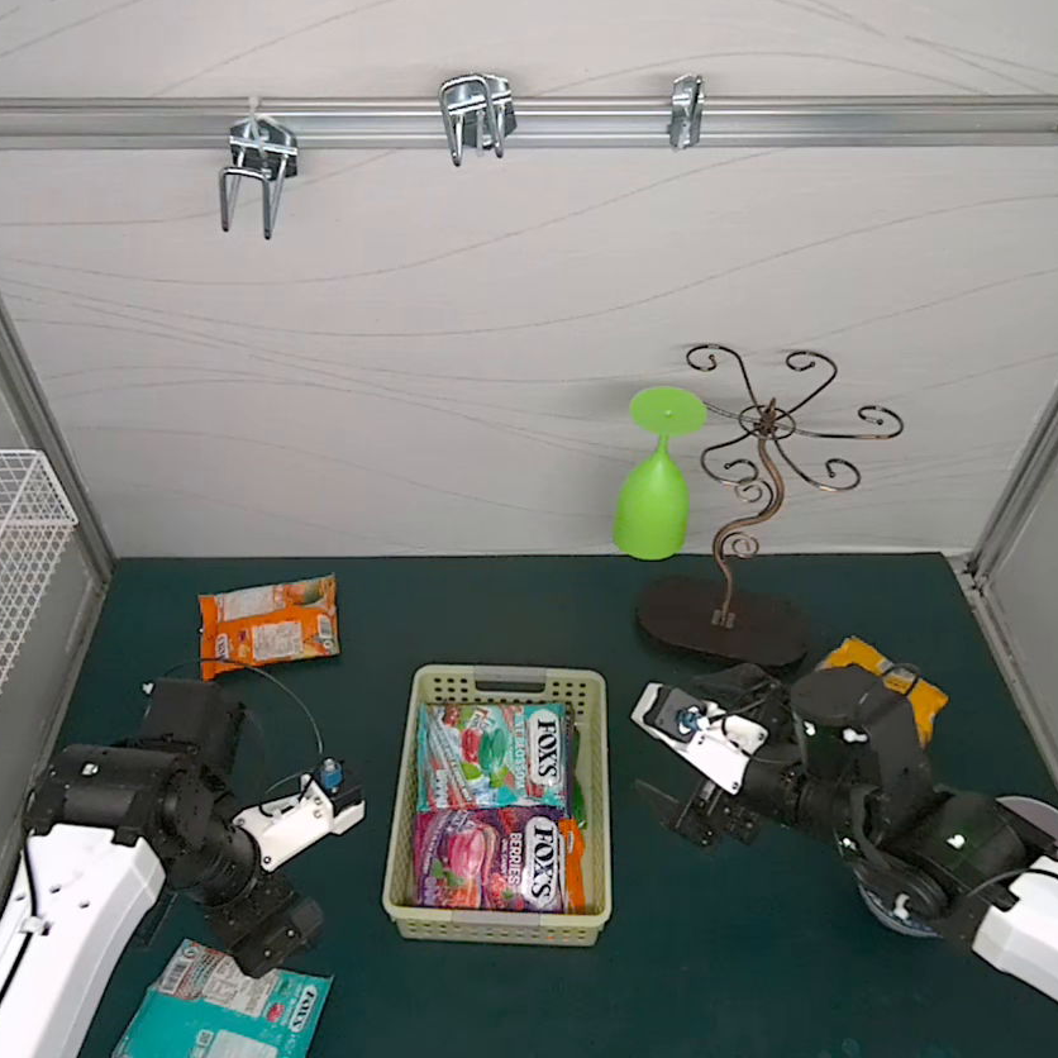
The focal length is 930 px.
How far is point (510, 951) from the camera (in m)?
0.89
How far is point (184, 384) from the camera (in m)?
1.05
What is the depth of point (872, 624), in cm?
119.3
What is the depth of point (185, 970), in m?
0.86
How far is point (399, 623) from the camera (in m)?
1.17
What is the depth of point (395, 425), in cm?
111.0
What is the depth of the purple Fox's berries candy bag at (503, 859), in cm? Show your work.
Endpoints: (503, 805), (503, 913)
Real span ≈ 10.8 cm
Span in pixels = 913 - 805 = 108 px
Depth = focal length × real span / span in pixels = 930 × 10.8 / 108 = 93.0 cm
